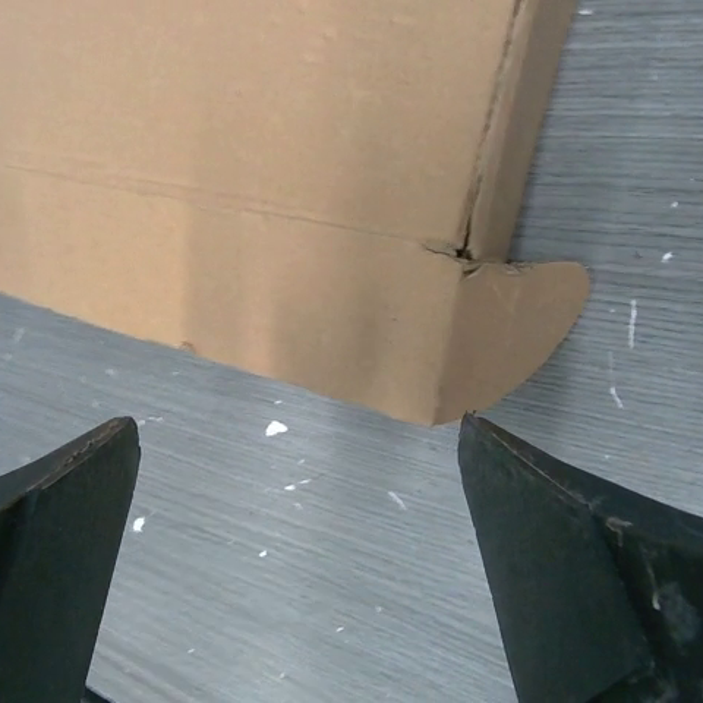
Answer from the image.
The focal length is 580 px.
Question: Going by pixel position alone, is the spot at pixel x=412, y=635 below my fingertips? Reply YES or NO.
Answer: YES

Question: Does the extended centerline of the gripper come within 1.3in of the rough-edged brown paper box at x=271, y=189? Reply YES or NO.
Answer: YES

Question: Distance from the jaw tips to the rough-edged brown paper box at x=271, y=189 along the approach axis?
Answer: Approximately 8.8cm

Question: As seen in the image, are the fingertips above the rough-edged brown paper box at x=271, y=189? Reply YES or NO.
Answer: NO

